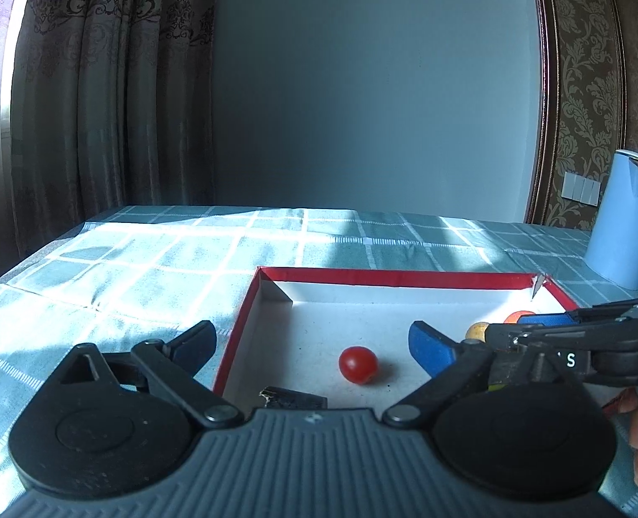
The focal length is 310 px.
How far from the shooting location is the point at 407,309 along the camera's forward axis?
28.8 cm

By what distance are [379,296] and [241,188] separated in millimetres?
1040

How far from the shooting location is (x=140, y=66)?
2.210 feet

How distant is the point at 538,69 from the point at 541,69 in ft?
0.06

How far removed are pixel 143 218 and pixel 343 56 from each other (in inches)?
34.20

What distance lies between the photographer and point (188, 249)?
1.259 ft

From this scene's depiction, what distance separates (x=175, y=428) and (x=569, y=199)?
46.46 inches

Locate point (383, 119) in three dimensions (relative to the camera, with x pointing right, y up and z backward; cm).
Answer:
(22.3, 48.0, -98.1)

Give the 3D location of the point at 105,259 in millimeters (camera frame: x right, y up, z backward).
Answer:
(-280, -2, -342)

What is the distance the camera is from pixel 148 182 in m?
0.84

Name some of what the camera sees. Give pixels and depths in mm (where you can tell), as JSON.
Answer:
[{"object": "red cherry tomato", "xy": [358, 365], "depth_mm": 195}, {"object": "light blue kettle", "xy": [621, 220]}, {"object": "red-rimmed white tray", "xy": [389, 277], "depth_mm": 292}]

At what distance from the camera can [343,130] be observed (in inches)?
40.59

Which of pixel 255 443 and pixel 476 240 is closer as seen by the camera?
pixel 255 443

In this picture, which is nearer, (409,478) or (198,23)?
(409,478)

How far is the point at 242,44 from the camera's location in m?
0.98

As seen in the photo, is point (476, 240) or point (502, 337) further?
point (476, 240)

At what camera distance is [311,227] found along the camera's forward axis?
1.603 ft

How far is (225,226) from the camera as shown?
1.557 feet
